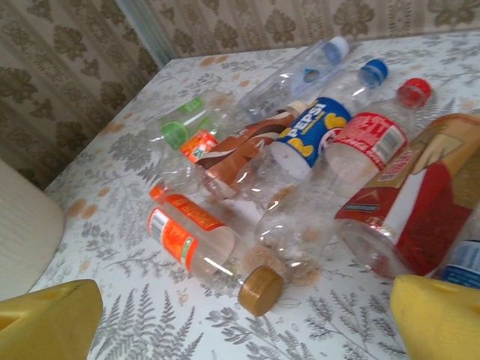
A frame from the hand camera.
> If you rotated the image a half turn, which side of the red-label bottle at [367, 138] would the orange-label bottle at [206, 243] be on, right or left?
right
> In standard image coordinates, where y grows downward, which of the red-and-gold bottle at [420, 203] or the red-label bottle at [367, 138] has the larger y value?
the red-and-gold bottle
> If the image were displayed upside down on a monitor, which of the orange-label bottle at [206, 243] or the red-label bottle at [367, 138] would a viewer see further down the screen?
the red-label bottle
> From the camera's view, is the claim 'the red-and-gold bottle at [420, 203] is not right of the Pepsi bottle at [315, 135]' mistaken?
yes
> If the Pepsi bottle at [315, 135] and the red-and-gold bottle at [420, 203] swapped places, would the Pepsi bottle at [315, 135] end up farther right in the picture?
yes
